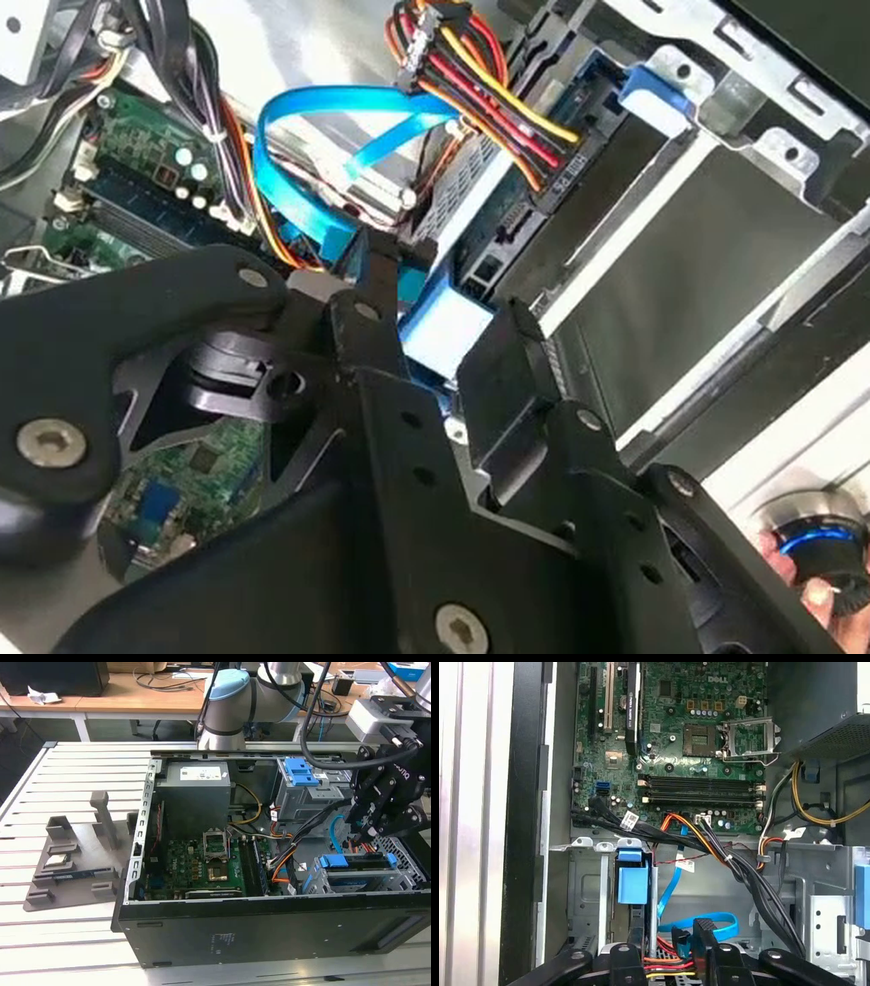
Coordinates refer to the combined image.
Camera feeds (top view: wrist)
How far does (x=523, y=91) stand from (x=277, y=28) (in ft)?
0.493

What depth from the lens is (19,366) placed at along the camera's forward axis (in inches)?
2.72

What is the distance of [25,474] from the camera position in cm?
5.9

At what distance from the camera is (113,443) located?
0.067m

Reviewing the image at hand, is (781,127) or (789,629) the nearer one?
(789,629)

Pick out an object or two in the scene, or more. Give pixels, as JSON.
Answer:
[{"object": "flat blue data cable", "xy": [343, 99]}]

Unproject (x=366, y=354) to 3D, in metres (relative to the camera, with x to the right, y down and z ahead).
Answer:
(-0.011, 0.004, 0.106)

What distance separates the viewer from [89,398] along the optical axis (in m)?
0.070

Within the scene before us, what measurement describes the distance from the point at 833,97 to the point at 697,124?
0.029 m

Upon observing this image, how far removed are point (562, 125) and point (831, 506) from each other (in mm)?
370

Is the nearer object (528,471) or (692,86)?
(528,471)

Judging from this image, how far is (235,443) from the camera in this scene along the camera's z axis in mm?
407

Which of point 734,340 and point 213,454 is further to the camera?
point 213,454

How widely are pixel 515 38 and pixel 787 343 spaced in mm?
159

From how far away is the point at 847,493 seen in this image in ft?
1.445

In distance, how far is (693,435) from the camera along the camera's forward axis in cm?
20.0

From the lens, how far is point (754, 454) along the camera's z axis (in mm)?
427

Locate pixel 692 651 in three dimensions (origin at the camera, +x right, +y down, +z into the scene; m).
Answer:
(0.029, 0.036, 0.076)
